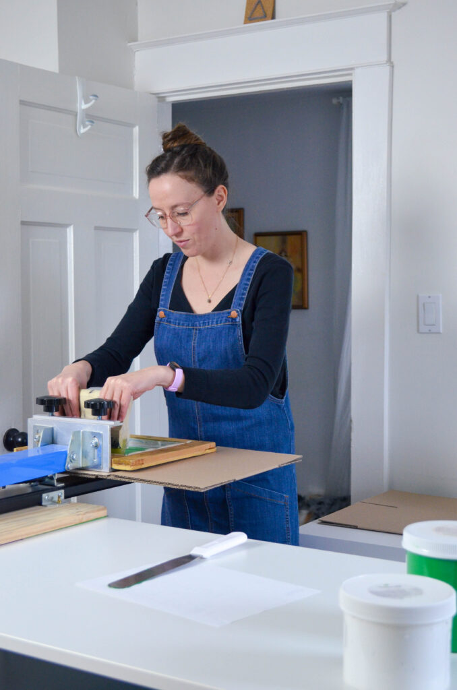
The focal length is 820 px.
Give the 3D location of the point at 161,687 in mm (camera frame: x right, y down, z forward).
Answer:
(-68, 350, 841)

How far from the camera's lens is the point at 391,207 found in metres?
2.69

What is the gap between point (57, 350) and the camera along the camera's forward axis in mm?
2646

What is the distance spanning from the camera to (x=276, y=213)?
193 inches

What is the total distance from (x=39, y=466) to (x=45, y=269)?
122cm

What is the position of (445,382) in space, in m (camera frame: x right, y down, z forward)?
(0.69, 0.12, 2.61)

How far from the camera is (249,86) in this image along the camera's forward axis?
290cm

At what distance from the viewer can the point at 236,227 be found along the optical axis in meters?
2.13

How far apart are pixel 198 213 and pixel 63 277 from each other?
94cm

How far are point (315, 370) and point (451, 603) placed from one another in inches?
159

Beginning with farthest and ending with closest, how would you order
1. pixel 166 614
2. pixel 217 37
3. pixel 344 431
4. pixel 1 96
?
pixel 344 431 → pixel 217 37 → pixel 1 96 → pixel 166 614

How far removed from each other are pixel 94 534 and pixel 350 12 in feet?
6.44

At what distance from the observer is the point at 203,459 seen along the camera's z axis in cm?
160

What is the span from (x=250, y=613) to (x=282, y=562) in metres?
0.23

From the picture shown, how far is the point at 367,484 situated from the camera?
9.01ft

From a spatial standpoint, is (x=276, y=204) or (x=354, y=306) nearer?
(x=354, y=306)

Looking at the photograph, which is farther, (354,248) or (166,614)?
(354,248)

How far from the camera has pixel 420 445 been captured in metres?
2.67

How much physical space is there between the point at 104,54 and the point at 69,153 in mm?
508

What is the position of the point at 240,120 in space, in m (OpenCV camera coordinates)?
(0.07, -1.35, 4.97)

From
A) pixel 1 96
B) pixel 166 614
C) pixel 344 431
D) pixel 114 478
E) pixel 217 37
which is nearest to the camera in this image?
pixel 166 614

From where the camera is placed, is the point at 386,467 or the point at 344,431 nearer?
the point at 386,467

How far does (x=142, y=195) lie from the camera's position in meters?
2.97
